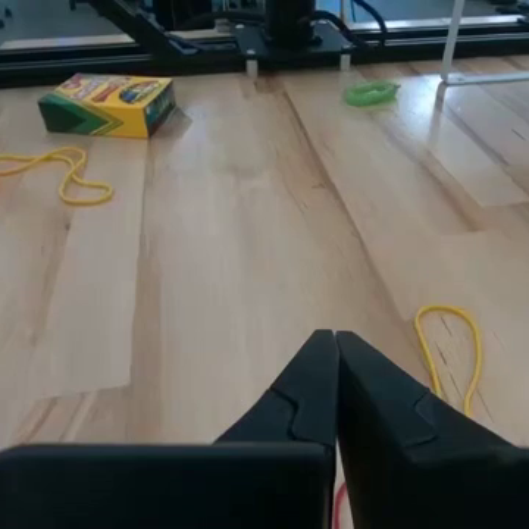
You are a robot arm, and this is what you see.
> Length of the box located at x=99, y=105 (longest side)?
0.112 m
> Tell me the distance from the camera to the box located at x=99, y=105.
0.400 m
